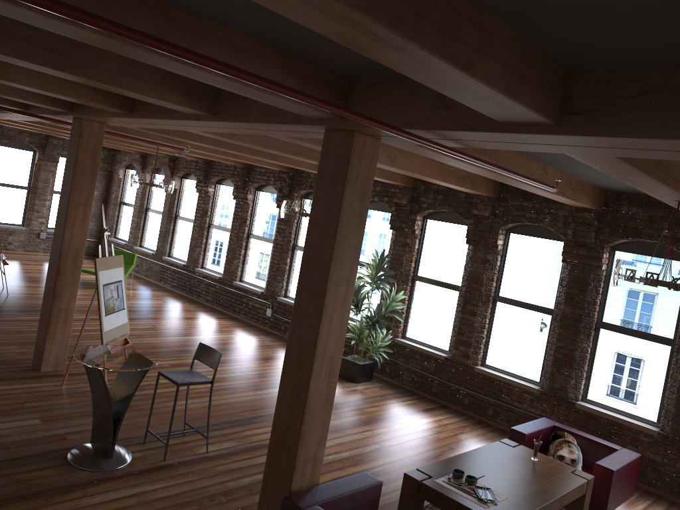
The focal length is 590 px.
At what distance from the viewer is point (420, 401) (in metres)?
8.65

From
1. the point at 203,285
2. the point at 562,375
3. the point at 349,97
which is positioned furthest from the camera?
the point at 203,285

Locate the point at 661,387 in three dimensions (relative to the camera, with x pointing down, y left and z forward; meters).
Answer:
(1.89, -3.80, 6.97)

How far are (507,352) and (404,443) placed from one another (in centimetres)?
231

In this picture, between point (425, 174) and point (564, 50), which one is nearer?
point (564, 50)

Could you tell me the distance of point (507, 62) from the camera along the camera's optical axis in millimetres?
2434

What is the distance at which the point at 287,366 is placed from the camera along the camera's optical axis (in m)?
4.17

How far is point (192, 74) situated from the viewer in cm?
323

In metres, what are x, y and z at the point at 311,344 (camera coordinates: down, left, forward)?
(0.80, 0.19, 4.03)

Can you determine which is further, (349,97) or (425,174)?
(425,174)

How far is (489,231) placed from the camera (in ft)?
27.7

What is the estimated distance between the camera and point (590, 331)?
7.48m

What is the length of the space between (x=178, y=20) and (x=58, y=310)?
531cm

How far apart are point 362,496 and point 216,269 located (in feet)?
31.1

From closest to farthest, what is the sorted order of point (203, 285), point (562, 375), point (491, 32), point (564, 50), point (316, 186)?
1. point (491, 32)
2. point (564, 50)
3. point (316, 186)
4. point (562, 375)
5. point (203, 285)

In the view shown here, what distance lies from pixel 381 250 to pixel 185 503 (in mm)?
5972

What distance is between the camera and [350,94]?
152 inches

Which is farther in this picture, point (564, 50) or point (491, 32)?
point (564, 50)

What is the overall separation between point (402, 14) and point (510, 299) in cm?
705

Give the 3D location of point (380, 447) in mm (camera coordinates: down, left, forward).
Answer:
(2473, -453, 6629)

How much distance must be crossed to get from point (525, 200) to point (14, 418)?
6618 mm

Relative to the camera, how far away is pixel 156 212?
15179 mm

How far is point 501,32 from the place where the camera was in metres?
2.37
